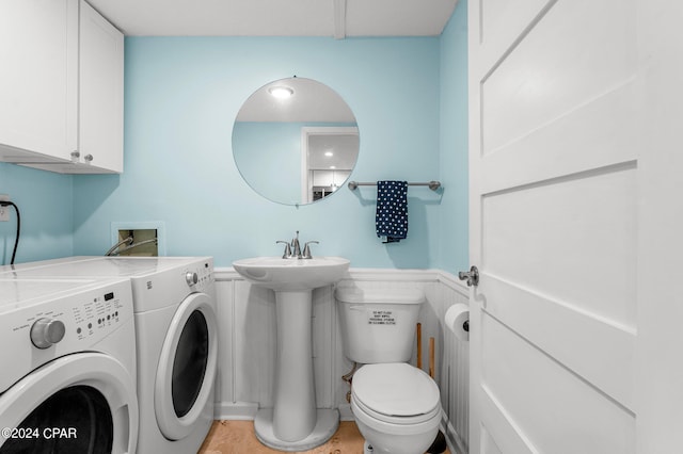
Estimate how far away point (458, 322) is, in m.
1.076
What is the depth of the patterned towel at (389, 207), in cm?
171.5
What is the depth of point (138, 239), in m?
1.817
